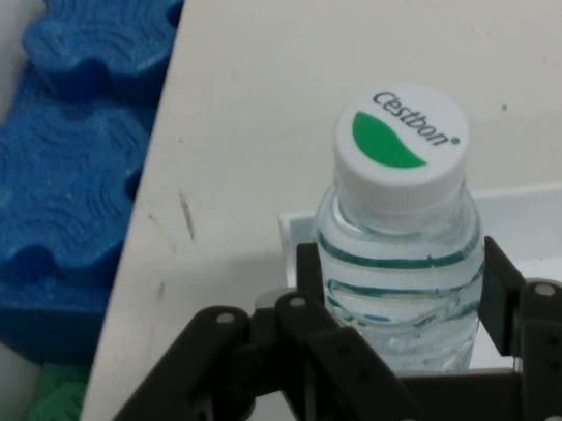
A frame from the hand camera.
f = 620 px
- deeper of the surface at column 325, row 58 and the surface at column 309, row 326: The surface at column 325, row 58
- distance camera to the surface at column 301, row 230: 0.272 meters
- distance the surface at column 313, row 123 to the surface at column 325, row 58: 0.053 meters
- the surface at column 391, row 29 distance from the surface at column 59, row 101: 0.254 meters
- camera range to the surface at column 391, row 29: 0.420 meters
- camera-to-surface at column 59, row 101 distance: 0.483 meters
